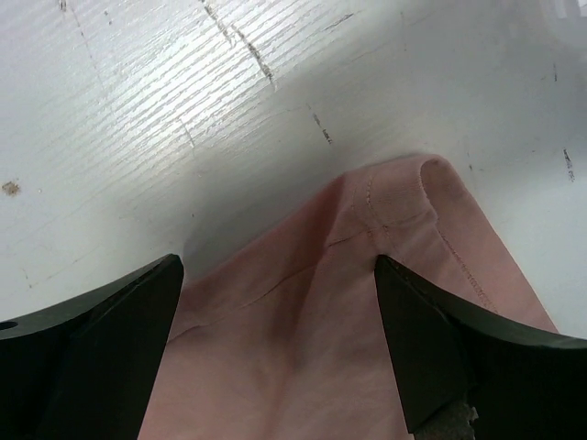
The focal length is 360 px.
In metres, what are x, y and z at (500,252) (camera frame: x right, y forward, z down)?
(0.093, 0.160, 0.012)

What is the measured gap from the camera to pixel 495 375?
0.209 feet

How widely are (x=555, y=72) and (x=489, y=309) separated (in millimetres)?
104

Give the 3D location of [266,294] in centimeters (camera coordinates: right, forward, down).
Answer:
(-1.2, 16.3, 3.1)

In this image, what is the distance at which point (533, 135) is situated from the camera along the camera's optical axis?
0.14 m

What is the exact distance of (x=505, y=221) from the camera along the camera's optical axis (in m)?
0.16

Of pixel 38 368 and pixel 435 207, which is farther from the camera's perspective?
pixel 435 207

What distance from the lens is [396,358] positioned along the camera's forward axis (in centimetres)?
12.3

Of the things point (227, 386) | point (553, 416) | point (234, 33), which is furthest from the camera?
point (227, 386)

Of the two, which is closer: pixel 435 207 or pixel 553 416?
pixel 553 416

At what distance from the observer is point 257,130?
13.9 cm

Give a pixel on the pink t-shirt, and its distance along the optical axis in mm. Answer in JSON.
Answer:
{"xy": [303, 367], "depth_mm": 177}

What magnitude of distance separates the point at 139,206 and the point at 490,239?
151 mm

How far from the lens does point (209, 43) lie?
0.421ft

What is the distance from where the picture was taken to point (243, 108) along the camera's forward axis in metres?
0.14

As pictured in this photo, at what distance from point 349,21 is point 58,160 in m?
0.12

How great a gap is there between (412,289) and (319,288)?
0.06 metres

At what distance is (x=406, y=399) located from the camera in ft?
0.37
